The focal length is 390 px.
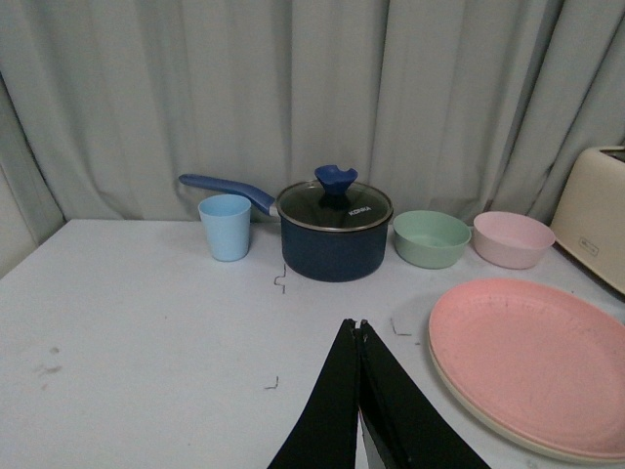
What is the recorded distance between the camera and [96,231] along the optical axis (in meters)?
0.682

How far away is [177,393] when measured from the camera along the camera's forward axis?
39.3 cm

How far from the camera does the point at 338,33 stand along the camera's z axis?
0.506 m

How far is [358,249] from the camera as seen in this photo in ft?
1.738

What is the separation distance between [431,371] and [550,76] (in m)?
0.440

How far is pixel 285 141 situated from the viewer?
0.597 meters

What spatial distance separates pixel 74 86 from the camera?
0.552 meters

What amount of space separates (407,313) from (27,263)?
56.9cm

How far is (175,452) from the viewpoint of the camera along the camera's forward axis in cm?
33.8

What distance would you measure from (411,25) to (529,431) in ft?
1.570

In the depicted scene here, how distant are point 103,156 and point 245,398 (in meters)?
0.452

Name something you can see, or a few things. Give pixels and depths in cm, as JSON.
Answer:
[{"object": "pink plate", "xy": [531, 356], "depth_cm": 43.0}]

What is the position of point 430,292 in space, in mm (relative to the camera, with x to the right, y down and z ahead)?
(165, 73, 544)

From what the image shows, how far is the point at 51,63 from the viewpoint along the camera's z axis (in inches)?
20.80

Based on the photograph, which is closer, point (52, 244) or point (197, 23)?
point (197, 23)

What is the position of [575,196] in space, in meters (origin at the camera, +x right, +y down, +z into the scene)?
(0.408, -0.067, 0.598)

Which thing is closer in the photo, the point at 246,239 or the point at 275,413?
the point at 275,413

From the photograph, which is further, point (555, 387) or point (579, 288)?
point (579, 288)
